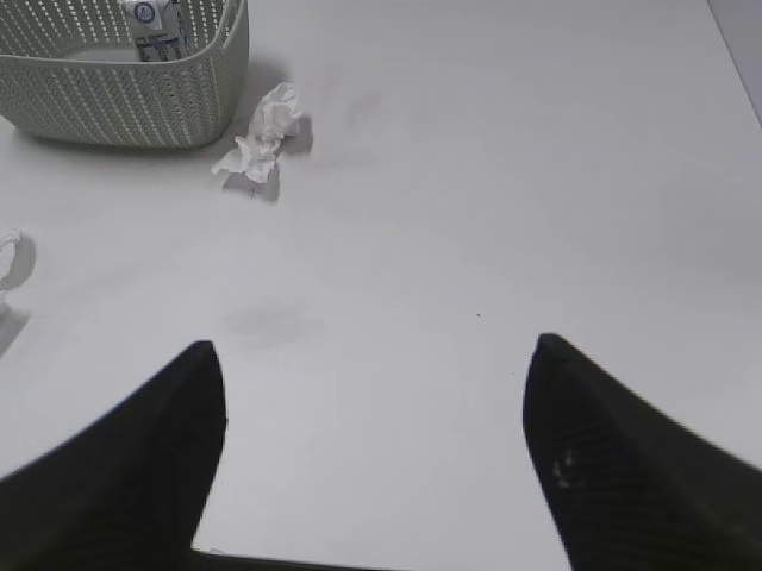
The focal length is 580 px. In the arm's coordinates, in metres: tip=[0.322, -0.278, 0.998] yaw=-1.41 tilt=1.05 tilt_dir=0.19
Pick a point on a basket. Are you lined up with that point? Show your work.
Basket: at (132, 89)
Where the gripper would land, going straight down: (398, 561)
Offset right in the image ≈ -0.169 m
Offset up in the image ≈ 0.285 m
Image right, in the arm's axes = (cos(yaw), sin(yaw)) = (cos(-1.41), sin(-1.41)) = (0.160, -0.987)
Image up, in the arm's axes = (-sin(yaw), cos(yaw)) = (0.987, 0.160)
Move = offset right * image right + offset up * image up = -0.169 * (0.160, -0.987) + 0.285 * (0.987, 0.160) = (0.254, 0.212) m
Target = tip + move = (0.322, -0.278) + (0.254, 0.212) = (0.576, -0.066) m
Length of the move = sqrt(0.254^2 + 0.212^2) = 0.331 m
Lined up (within 0.02 m)? 0.331 >= 0.02, so no
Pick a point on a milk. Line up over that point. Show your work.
Milk: at (151, 23)
Where the gripper would land, going straight down: (398, 561)
Offset right in the image ≈ -0.166 m
Offset up in the image ≈ 0.350 m
Image right, in the arm's axes = (cos(yaw), sin(yaw)) = (cos(-1.41), sin(-1.41)) = (0.160, -0.987)
Image up, in the arm's axes = (-sin(yaw), cos(yaw)) = (0.987, 0.160)
Move = offset right * image right + offset up * image up = -0.166 * (0.160, -0.987) + 0.350 * (0.987, 0.160) = (0.319, 0.220) m
Target = tip + move = (0.322, -0.278) + (0.319, 0.220) = (0.641, -0.058) m
Length of the move = sqrt(0.319^2 + 0.220^2) = 0.388 m
Already lined up (within 0.02 m)? 0.388 >= 0.02, so no
